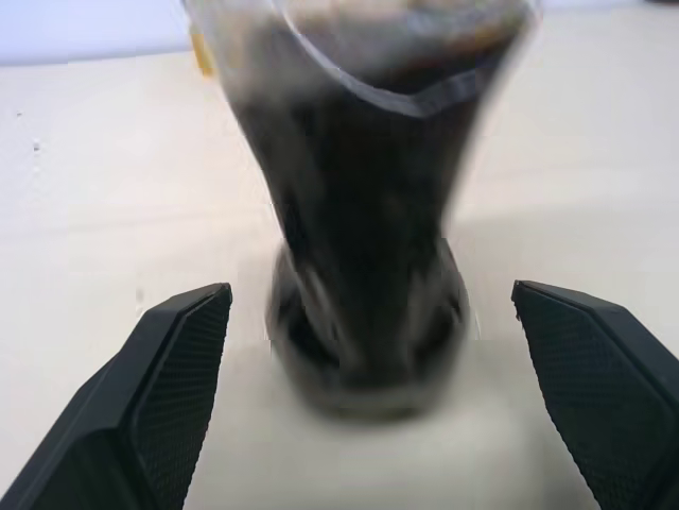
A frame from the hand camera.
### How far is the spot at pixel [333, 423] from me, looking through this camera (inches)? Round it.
4 inches

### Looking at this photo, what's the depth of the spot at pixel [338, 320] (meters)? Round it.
0.08 meters

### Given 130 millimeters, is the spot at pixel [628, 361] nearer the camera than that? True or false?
True

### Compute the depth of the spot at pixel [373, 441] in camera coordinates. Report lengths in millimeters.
93 millimeters

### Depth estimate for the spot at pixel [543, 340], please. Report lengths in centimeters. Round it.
9 centimeters

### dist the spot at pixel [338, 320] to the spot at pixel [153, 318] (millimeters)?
34 millimeters

